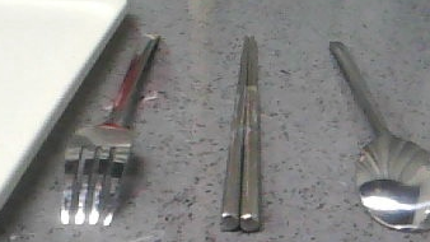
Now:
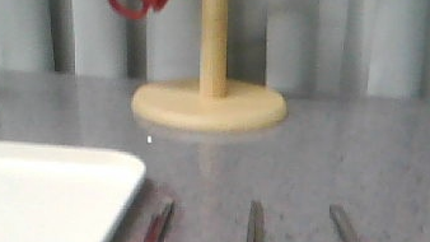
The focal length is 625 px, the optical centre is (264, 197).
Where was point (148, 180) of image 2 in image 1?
[130, 16]
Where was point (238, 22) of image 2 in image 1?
out of view
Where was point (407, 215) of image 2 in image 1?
[413, 51]
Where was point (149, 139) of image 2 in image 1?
out of view
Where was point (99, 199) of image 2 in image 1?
[78, 33]
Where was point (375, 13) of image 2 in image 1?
out of view
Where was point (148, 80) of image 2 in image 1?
out of view
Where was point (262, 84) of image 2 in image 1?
out of view
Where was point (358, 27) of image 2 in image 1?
out of view
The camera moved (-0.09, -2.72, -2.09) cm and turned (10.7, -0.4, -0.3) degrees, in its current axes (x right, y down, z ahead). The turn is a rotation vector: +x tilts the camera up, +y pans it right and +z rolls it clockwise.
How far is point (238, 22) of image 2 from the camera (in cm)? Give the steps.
Match in image 1: out of view, so can't triangulate
Estimated depth ≈ 68.6 cm
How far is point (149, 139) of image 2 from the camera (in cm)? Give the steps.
Match in image 1: out of view, so can't triangulate
Estimated depth ≈ 51.8 cm
